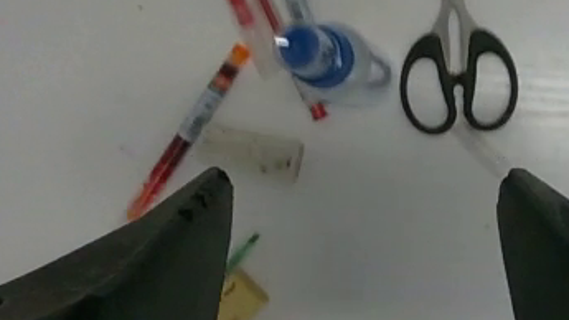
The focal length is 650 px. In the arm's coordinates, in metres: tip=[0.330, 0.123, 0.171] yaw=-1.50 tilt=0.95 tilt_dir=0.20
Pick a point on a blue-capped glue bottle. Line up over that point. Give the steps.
Blue-capped glue bottle: pixel (329, 56)
Going straight down, the gripper lands at: (435, 161)
Gap right in the picture ≈ -0.025 m
Gap up in the picture ≈ 0.039 m
Picture right, in the arm's axes = (cos(yaw), sin(yaw)) = (cos(-1.50), sin(-1.50)) = (0.071, -0.997)
Picture up, in the arm's axes = (-sin(yaw), cos(yaw)) = (0.997, 0.071)
Move = gap right · picture right + gap up · picture up = -0.025 · (0.071, -0.997) + 0.039 · (0.997, 0.071) = (0.037, 0.028) m
Target = tip + move = (0.330, 0.123) + (0.037, 0.028) = (0.367, 0.151) m
Length of the move = √(0.037² + 0.028²) = 0.046 m
Lined up before moving (within 0.02 m)? 0.046 ≥ 0.02, so no
